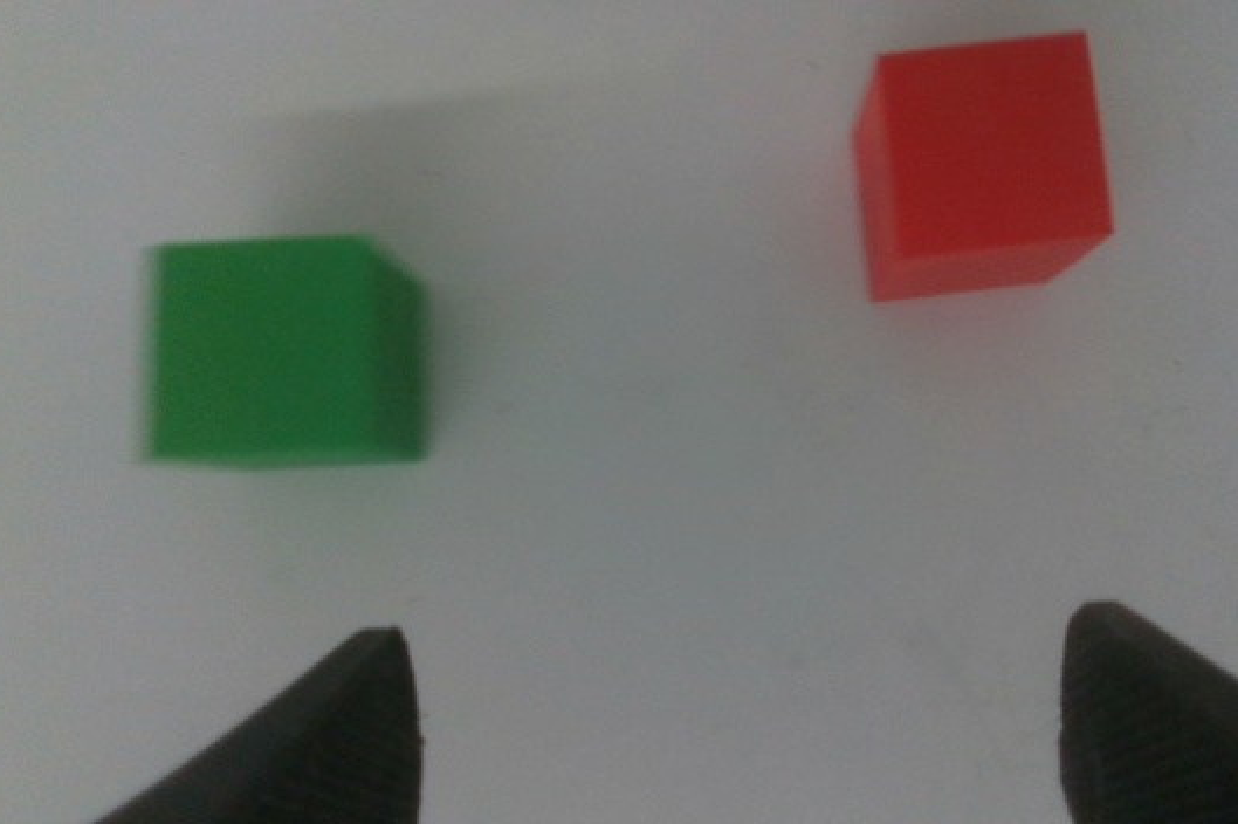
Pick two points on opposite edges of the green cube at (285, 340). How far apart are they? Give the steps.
True size ≈ 5.2 cm
Endpoints: (285, 239), (285, 464)
Size in pixels = 464 − 239 = 225 px
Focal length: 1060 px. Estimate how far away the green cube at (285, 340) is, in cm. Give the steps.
Depth = focal length × true size / size in pixels = 1060 × 5.2 / 225 = 24.5 cm
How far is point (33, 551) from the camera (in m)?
0.29
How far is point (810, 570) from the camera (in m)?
0.29
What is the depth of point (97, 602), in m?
0.29
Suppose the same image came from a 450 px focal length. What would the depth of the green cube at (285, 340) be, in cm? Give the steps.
Depth = focal length × true size / size in pixels = 450 × 5.2 / 225 = 10.4 cm
